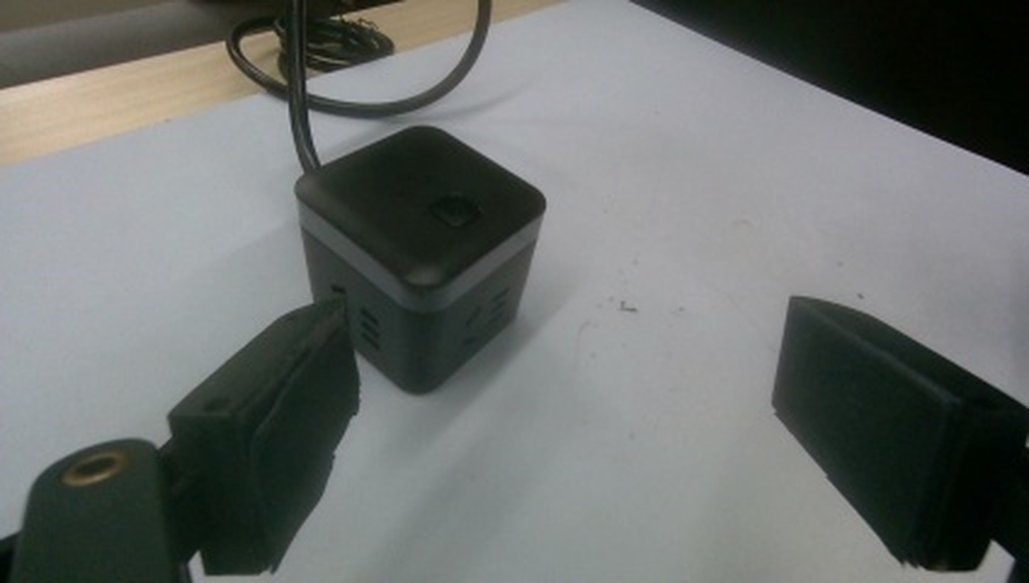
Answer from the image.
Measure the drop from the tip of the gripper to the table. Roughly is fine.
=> 3 inches
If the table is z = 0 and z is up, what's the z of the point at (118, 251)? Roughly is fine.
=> 0 inches
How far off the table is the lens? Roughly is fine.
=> 6 inches
